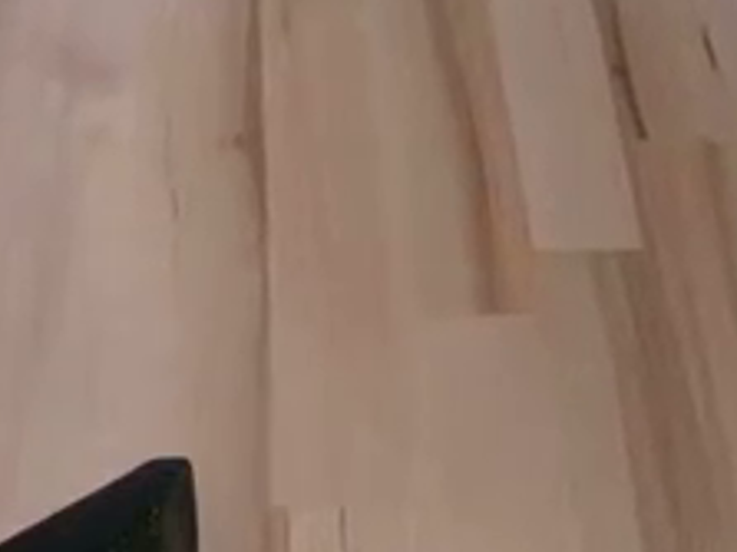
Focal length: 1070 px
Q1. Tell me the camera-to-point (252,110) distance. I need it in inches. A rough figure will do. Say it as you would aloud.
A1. sixteen inches

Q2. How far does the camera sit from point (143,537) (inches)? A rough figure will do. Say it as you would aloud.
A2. four inches

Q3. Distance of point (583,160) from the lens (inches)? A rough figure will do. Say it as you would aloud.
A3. sixteen inches

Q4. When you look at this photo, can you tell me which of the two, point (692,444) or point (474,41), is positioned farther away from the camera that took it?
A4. point (474,41)

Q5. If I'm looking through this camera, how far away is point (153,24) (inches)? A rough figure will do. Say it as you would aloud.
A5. seventeen inches

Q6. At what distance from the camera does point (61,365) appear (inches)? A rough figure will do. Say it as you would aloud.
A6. thirteen inches

